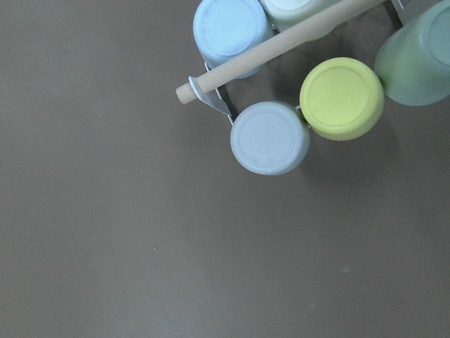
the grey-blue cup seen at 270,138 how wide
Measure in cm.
6.4 centimeters
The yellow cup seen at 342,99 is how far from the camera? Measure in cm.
24.3 centimeters
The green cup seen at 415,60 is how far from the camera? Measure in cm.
24.1 centimeters
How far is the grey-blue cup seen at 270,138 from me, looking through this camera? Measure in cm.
25.5 centimeters
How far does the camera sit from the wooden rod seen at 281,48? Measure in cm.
23.5 centimeters
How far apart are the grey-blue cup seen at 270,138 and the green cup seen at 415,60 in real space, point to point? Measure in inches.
4.7 inches
